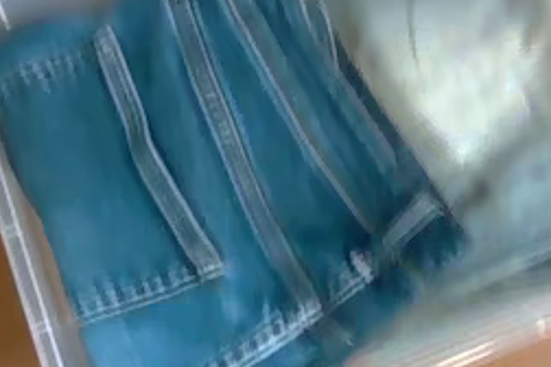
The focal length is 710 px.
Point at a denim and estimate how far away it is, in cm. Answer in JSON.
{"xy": [250, 226], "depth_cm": 36.6}
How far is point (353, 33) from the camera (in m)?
0.44
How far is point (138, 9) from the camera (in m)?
0.38
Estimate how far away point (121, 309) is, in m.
0.34
